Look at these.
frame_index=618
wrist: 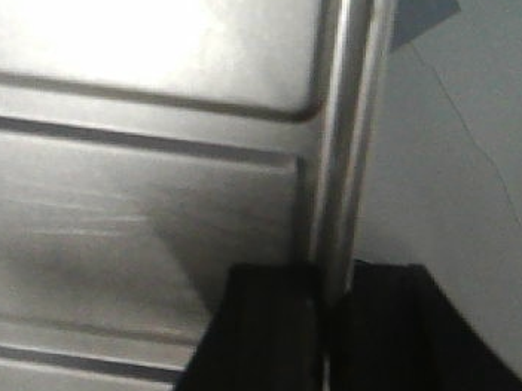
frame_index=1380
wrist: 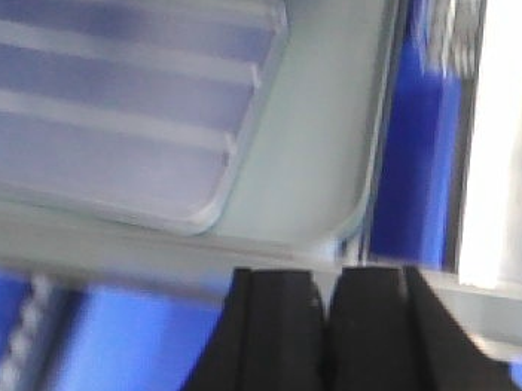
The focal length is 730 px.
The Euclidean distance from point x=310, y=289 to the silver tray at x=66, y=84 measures thirty-six centimetres.
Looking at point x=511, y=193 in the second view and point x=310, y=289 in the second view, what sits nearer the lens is point x=310, y=289 in the second view.
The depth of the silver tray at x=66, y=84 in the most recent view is forty-three centimetres.
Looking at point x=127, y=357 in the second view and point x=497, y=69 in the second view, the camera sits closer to point x=497, y=69 in the second view.
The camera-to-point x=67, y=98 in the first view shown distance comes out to eleven centimetres.
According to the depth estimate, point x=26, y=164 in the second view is forty-one centimetres from the camera.
